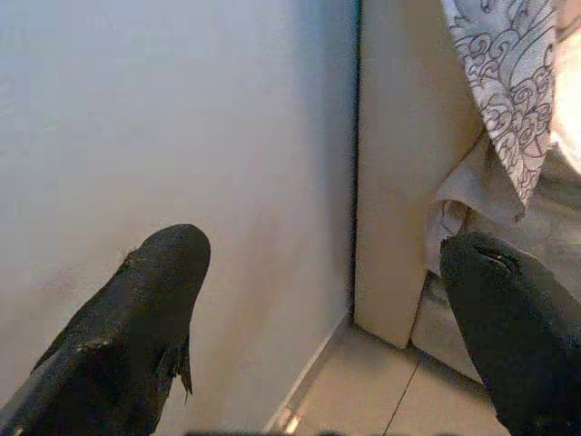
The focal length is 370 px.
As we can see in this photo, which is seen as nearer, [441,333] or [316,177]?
[316,177]

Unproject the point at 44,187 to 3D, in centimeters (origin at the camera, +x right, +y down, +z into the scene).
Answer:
(-13.7, -1.9, 20.6)

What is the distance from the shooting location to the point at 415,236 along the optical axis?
21.45 inches

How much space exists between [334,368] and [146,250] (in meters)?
0.870

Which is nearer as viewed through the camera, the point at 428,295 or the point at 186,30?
the point at 186,30

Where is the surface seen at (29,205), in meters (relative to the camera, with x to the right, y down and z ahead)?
(-0.143, -0.009, 0.203)

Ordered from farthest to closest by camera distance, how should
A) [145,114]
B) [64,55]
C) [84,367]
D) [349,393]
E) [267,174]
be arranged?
[349,393] → [267,174] → [145,114] → [64,55] → [84,367]

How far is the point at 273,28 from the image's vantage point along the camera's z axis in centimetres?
31.1

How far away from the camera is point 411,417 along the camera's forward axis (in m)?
0.808

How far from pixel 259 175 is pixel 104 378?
1.065ft

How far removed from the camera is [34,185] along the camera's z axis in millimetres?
201

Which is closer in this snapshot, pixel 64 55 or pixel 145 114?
pixel 64 55

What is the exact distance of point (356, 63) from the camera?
444mm

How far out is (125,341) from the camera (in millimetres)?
62

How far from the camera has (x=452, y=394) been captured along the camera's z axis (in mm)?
829

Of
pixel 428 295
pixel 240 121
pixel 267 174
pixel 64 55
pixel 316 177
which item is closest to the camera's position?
pixel 64 55

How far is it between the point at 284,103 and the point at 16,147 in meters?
0.233

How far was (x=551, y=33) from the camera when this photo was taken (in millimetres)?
309

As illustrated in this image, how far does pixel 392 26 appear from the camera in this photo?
1.162ft

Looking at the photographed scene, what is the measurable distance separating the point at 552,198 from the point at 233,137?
1.311 feet

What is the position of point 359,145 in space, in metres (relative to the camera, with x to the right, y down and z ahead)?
(0.091, -0.102, 0.503)

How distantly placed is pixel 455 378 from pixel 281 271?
0.589m

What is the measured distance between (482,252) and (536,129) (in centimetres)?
35.2
